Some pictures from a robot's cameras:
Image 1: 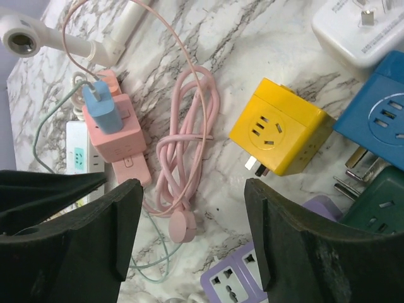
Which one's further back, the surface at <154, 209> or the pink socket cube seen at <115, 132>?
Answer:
the surface at <154, 209>
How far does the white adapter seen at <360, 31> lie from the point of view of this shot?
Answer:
16.1 cm
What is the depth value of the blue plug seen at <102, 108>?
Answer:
25.6 cm
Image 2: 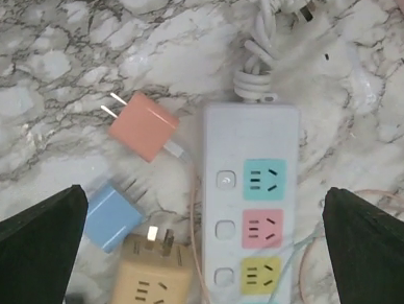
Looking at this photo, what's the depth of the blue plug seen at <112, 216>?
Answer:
32.7 cm
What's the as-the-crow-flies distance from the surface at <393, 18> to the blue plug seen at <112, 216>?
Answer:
29.7 cm
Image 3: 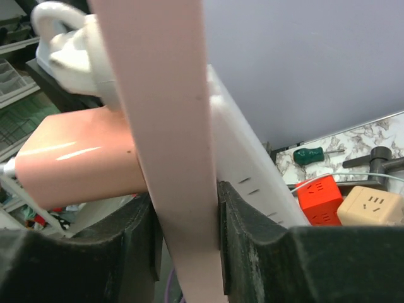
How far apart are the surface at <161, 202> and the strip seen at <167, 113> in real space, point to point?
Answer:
4.1 cm
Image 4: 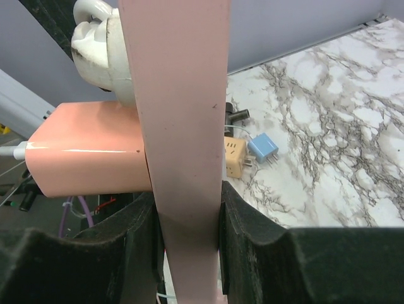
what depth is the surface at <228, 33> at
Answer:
6.5 cm
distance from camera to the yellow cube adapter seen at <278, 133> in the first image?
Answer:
19.1 cm
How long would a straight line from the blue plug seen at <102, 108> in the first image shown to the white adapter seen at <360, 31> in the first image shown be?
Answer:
23.1 cm
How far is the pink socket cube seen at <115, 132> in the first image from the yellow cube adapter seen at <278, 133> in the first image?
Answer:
19.1 cm
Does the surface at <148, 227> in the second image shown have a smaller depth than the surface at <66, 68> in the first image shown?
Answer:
yes
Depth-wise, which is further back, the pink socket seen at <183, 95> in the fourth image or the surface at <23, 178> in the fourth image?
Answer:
the surface at <23, 178> in the fourth image
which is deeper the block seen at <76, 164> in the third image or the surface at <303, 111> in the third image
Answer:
the surface at <303, 111> in the third image
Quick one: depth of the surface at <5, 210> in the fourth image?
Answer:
55.7 cm
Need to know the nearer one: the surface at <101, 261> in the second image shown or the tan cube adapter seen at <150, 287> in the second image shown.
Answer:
the tan cube adapter seen at <150, 287> in the second image shown
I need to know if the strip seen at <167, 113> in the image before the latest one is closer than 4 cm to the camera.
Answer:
no
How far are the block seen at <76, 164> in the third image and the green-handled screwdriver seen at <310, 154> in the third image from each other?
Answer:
48.6 cm
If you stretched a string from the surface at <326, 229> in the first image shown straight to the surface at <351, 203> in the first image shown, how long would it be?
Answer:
16.9 cm
